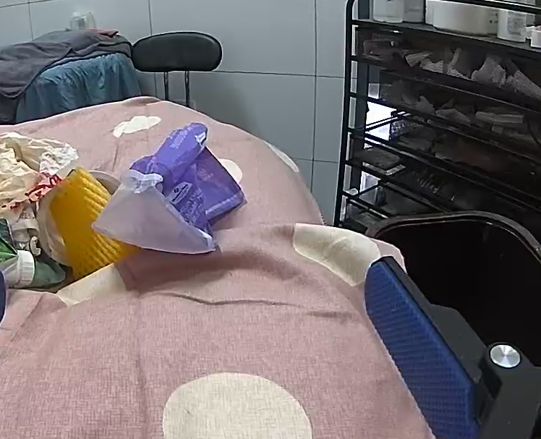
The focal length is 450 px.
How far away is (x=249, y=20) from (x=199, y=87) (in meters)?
0.301

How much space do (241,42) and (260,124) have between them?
11.34 inches

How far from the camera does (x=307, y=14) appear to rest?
4.238 feet

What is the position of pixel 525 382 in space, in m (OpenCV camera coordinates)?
(0.049, 0.033, 0.071)

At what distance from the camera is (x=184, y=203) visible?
305 millimetres

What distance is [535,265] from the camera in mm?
425

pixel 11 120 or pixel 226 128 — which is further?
pixel 11 120

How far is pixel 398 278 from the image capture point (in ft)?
0.353

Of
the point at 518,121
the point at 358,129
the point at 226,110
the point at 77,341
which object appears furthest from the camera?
the point at 226,110

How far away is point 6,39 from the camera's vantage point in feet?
5.186

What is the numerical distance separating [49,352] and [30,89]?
94.8cm

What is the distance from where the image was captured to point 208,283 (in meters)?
0.284

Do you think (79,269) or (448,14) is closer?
(79,269)

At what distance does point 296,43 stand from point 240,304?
1.243 m

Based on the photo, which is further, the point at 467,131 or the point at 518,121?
the point at 467,131

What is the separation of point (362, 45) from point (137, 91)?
2.774ft

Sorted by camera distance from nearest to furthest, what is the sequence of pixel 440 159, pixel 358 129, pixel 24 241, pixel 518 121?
pixel 24 241
pixel 518 121
pixel 440 159
pixel 358 129

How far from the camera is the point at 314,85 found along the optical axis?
1.403 m

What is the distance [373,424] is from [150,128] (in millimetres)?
431

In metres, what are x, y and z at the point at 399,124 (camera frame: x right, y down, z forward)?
(0.259, -0.176, 0.841)

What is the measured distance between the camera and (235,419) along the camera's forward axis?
0.194m

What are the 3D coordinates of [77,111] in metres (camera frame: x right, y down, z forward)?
(-0.278, -0.152, 0.587)

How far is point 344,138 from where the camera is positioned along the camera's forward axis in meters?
0.907
